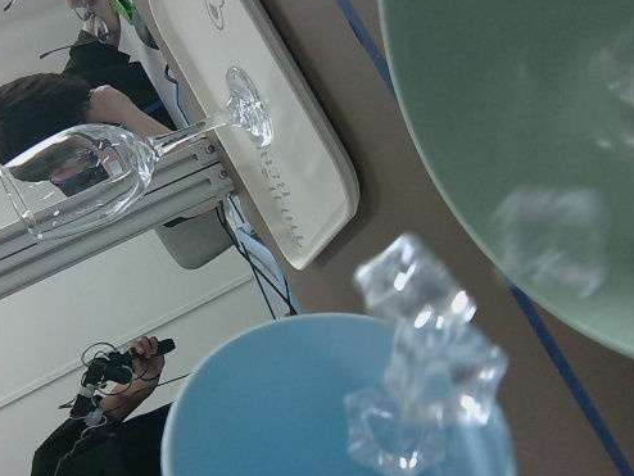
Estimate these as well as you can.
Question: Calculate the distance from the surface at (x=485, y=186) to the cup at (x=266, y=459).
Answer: about 10.5 cm

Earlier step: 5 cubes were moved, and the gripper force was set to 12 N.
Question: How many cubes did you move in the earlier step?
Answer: I moved 5 cubes.

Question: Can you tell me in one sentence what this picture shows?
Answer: It shows a tabletop with a stemmed glass on a tray, a blue container and a green one, and clear chunks that look like ice cubes, with people in the background.

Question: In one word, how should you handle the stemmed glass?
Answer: Gently

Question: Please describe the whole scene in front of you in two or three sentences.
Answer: I see a brown surface with a round blue container, a larger green one and an off-white tray holding a clear stemmed glass. Clear, ice-like chunks are at the blue and green containers. Behind the table are people, one of them holding a dark device, along with a metal rail and some cables.

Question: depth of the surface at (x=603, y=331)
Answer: about 15.1 cm

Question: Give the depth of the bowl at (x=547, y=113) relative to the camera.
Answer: about 18.7 cm

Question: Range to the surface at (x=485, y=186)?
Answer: about 18.5 cm

